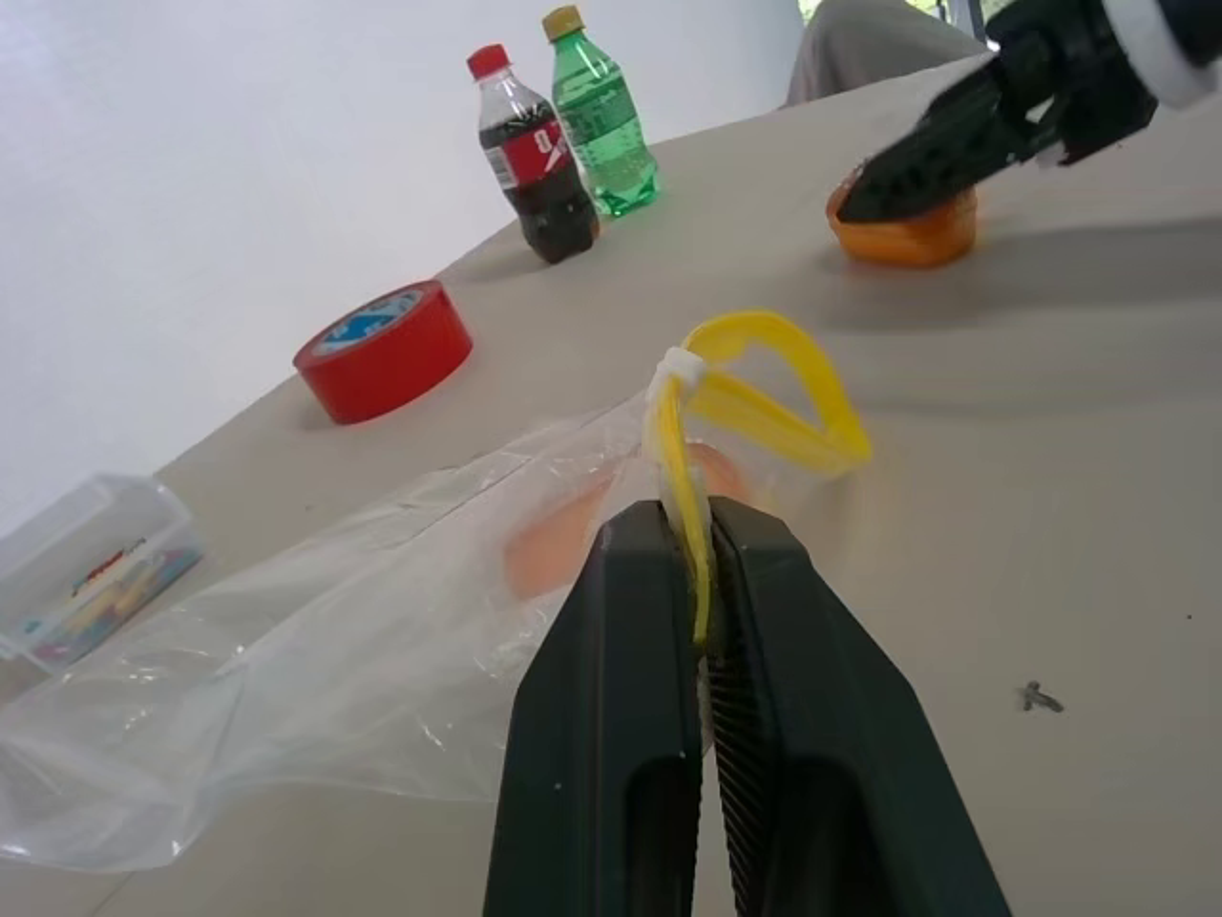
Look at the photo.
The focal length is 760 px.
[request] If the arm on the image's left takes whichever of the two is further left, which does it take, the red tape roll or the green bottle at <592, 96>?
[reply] the red tape roll
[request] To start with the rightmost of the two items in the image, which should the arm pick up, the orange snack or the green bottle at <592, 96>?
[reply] the orange snack
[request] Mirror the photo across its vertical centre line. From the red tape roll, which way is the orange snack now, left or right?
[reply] left
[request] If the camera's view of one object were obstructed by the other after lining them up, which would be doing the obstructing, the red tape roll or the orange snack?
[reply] the orange snack
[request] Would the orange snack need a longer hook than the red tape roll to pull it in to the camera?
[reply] no
